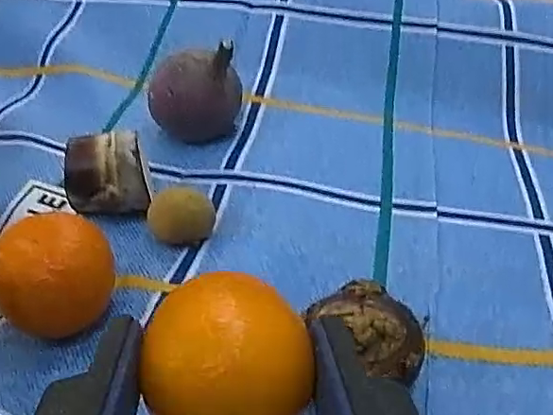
- Which statement about distance from the camera is true: the orange at 227,355 is nearer or the purple fruit at 196,87 is nearer?
- the orange is nearer
- A scanner reads this picture one horizontal line at a time, beginning with the top line. Which of the purple fruit at 196,87 or the orange at 227,355 does it reach first?
- the purple fruit
